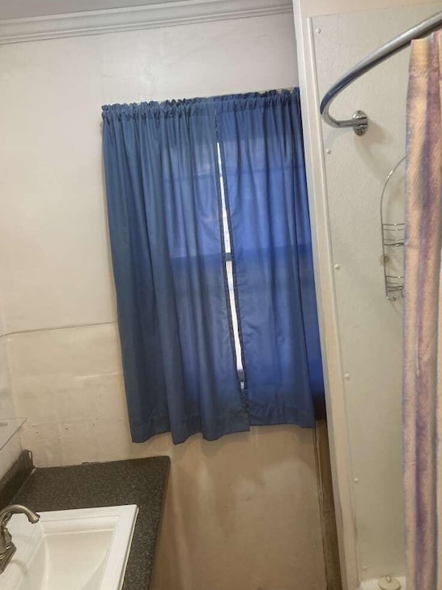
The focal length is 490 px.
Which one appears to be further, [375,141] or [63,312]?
[63,312]

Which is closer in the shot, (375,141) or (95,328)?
(375,141)

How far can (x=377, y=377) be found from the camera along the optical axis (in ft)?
5.21

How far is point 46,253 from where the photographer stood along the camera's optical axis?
186 cm

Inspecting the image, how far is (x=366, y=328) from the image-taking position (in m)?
1.58

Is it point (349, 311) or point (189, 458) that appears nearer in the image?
point (349, 311)

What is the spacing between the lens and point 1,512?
4.53 feet

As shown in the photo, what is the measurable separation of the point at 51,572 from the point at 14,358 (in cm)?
78

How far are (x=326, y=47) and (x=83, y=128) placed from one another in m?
0.90

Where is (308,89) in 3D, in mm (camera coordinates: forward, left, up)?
(1535, -271, 640)

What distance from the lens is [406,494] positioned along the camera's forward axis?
3.12ft

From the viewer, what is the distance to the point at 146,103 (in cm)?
177

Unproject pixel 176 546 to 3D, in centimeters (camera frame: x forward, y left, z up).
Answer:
(199, 18, -103)

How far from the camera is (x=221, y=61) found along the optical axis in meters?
1.81

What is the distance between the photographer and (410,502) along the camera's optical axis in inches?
37.0

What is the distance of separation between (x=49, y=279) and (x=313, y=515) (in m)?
1.42

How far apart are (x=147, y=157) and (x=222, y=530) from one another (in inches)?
59.3

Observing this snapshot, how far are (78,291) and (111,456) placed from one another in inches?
26.7

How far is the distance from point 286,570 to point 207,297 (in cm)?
118

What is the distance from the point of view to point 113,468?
1.90 meters

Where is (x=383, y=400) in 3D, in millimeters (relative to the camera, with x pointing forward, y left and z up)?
(1592, -525, -343)
